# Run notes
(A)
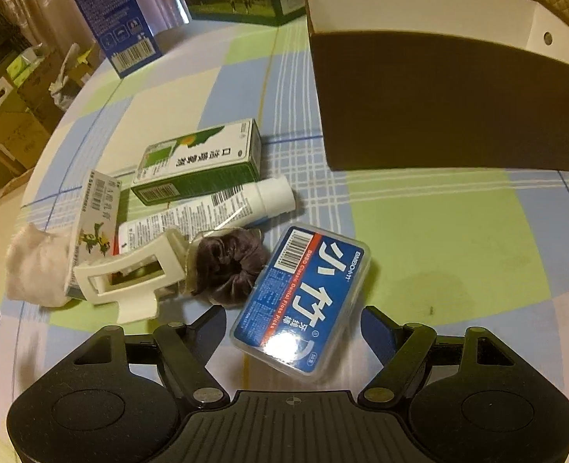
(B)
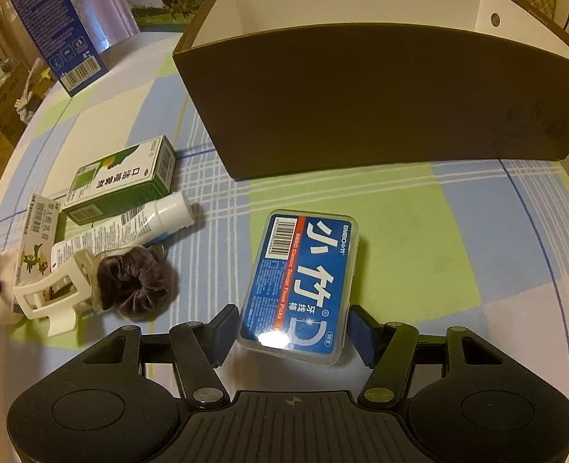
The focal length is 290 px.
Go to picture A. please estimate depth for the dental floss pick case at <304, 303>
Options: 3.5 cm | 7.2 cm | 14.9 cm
14.9 cm

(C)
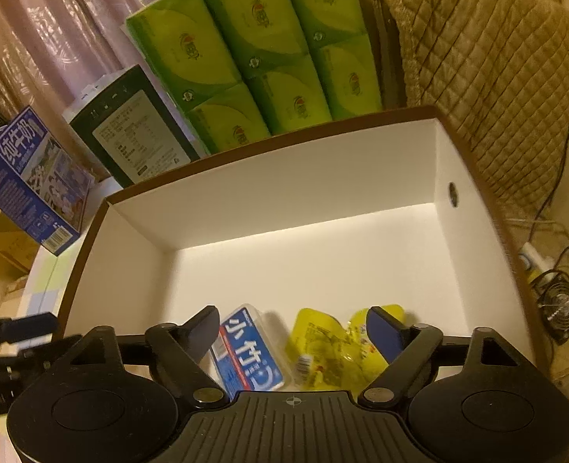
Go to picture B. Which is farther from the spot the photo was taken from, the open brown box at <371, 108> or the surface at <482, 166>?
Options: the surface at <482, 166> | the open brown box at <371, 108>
the surface at <482, 166>

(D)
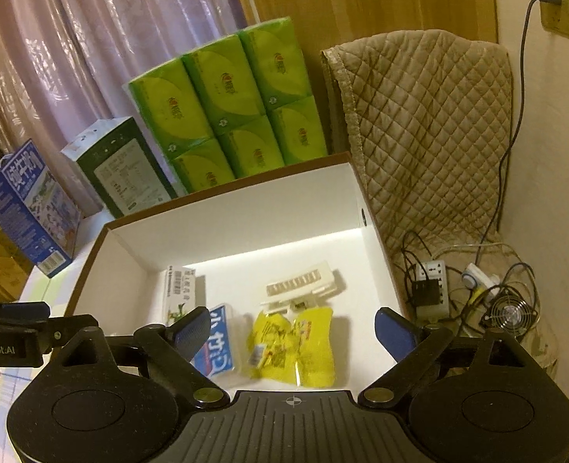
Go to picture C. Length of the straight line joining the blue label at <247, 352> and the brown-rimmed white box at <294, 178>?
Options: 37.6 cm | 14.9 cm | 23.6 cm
14.9 cm

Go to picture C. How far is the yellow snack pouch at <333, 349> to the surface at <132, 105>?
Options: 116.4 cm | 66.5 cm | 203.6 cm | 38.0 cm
38.0 cm

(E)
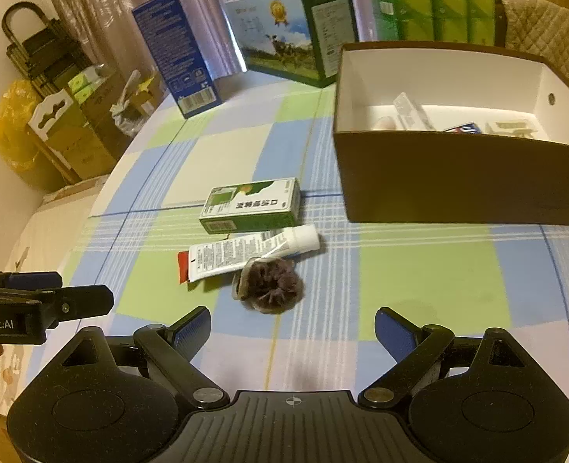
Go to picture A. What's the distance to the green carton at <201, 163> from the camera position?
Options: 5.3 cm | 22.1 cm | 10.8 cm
22.1 cm

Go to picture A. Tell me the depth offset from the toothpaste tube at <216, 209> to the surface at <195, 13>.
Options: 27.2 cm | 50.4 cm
27.2 cm

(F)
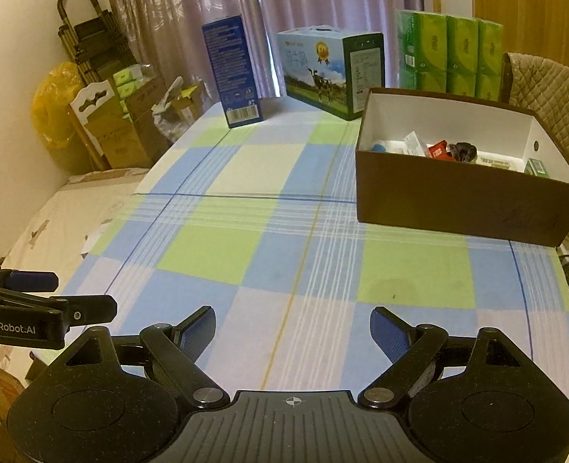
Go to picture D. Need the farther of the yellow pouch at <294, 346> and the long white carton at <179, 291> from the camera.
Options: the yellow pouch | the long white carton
the long white carton

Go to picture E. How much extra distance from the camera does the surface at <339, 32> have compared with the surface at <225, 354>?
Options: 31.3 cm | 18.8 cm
18.8 cm

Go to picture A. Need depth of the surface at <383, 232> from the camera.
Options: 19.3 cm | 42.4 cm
19.3 cm

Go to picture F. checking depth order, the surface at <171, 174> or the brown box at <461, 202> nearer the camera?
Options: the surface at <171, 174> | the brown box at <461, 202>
the brown box at <461, 202>

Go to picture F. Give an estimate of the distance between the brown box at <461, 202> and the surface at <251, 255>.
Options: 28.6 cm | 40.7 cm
28.6 cm

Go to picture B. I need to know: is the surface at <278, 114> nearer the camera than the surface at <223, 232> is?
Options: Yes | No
Yes

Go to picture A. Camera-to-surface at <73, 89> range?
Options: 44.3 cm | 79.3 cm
79.3 cm

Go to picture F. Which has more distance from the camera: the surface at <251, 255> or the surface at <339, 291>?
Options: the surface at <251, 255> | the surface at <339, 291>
the surface at <251, 255>

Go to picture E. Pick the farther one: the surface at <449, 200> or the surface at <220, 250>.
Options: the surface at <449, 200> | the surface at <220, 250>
the surface at <220, 250>

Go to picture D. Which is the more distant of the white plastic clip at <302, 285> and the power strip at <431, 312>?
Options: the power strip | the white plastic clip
the power strip

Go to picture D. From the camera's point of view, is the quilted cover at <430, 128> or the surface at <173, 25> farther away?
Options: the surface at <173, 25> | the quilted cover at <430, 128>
the surface at <173, 25>

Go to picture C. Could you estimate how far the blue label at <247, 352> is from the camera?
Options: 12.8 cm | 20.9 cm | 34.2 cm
20.9 cm

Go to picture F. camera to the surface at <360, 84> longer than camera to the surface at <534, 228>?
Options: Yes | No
Yes

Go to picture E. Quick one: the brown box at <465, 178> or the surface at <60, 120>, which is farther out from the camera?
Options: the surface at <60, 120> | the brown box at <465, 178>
the surface at <60, 120>

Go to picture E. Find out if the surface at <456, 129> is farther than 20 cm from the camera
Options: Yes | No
Yes

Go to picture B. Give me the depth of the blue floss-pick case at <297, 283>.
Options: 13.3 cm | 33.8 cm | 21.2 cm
13.3 cm

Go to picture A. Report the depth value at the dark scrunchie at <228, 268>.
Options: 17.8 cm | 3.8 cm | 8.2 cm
17.8 cm

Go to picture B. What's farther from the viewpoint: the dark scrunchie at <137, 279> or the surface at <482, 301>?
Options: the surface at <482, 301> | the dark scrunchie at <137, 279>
the dark scrunchie at <137, 279>

